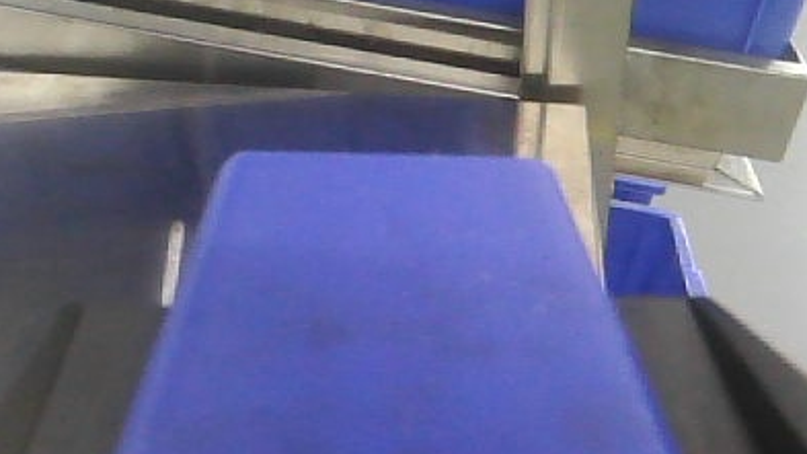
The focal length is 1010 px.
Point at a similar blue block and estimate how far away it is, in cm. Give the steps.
Pixel: (393, 420)
Opposite edges: (142, 387), (645, 387)
Apparent size = 645 - 142 = 503 px
Actual size ~ 4.0 cm
Distance from the camera = focal length * actual size / apparent size = 1010 * 4.0 / 503 = 8.0 cm
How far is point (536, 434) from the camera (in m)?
0.076
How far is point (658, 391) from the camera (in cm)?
9.6
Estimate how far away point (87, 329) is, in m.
0.102
